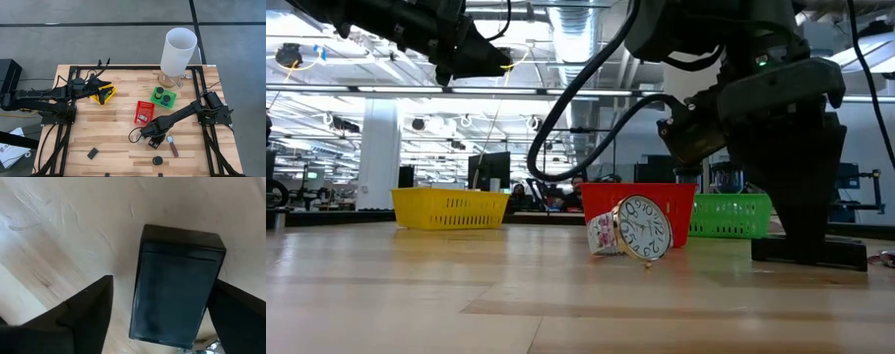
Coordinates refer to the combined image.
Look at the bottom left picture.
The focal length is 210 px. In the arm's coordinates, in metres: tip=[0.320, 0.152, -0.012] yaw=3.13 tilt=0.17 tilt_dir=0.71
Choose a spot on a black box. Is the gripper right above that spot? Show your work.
Black box: pixel (177, 286)
Going straight down, the gripper lands at: (160, 285)
Error right in the picture: about 0.007 m
Error up in the picture: about 0.013 m
Picture right, in the arm's axes = (cos(yaw), sin(yaw)) = (cos(3.13), sin(3.13)) = (-1.000, 0.012)
Picture up, in the arm's axes = (-sin(yaw), cos(yaw)) = (-0.012, -1.000)
Move = error right * picture right + error up * picture up = 0.007 * (-1.000, 0.012) + 0.013 * (-0.012, -1.000) = (-0.007, -0.013) m
Target = tip + move = (0.320, 0.152) + (-0.007, -0.013) = (0.313, 0.139) m
Distance to move = sqrt((-0.007)^2 + (-0.013)^2) = 0.015 m
Lined up (within 0.02 m)? 0.015 < 0.02, so yes
